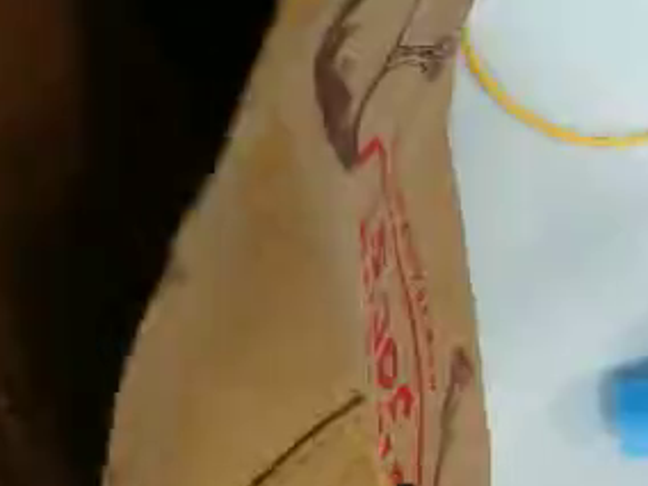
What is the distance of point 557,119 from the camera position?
355mm

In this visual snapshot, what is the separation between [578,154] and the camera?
358 millimetres

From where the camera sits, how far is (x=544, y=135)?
357 millimetres

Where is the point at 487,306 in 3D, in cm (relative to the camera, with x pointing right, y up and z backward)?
(11.1, -4.4, -36.8)

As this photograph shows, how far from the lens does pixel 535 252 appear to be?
1.199 feet

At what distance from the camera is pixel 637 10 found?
0.346m

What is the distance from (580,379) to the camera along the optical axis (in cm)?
37.7

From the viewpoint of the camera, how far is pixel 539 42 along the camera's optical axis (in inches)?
13.77

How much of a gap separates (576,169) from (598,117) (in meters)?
0.032

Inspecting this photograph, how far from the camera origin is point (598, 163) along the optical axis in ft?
1.176

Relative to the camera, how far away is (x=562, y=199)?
36.1 centimetres

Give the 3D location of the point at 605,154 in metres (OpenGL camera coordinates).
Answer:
(0.178, 0.054, -0.358)

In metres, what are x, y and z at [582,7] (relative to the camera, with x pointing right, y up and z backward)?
(0.150, 0.131, -0.347)
